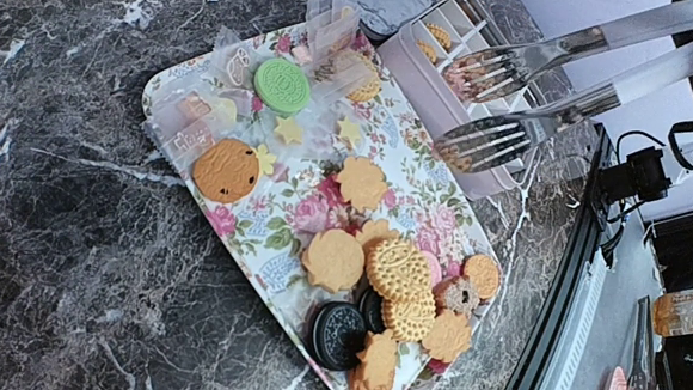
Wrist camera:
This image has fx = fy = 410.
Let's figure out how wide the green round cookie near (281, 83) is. 0.044 m
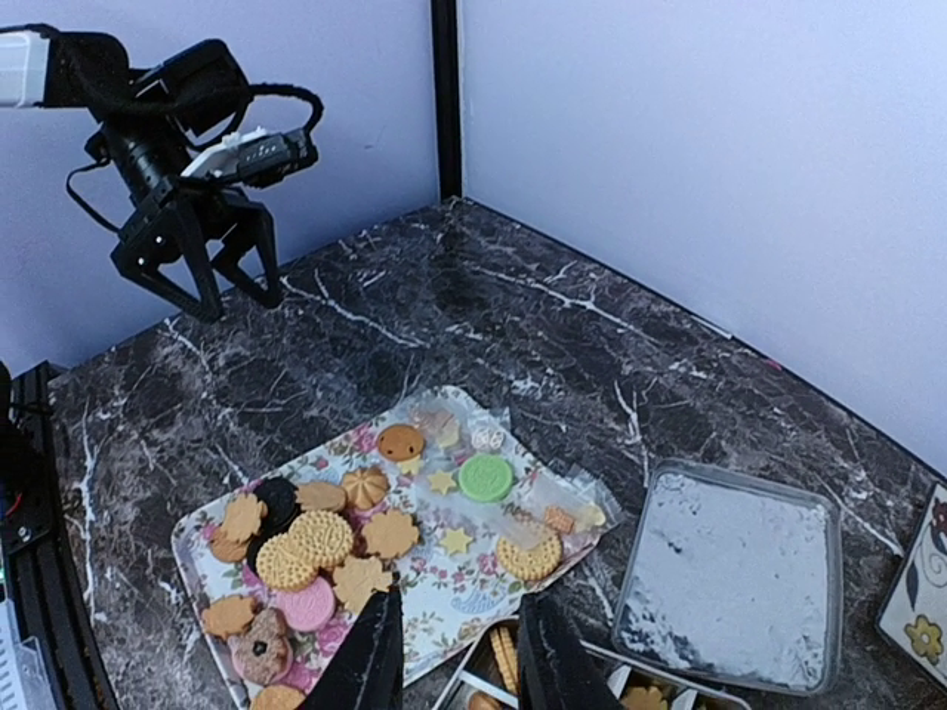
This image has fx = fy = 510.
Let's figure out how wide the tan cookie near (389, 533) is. 0.039 m
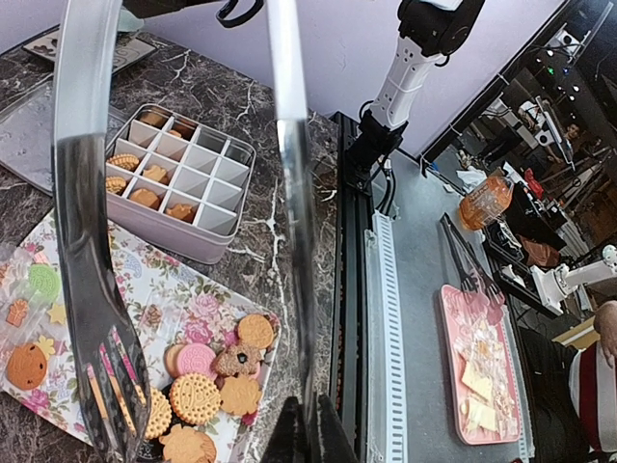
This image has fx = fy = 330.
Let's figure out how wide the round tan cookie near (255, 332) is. 0.039 m
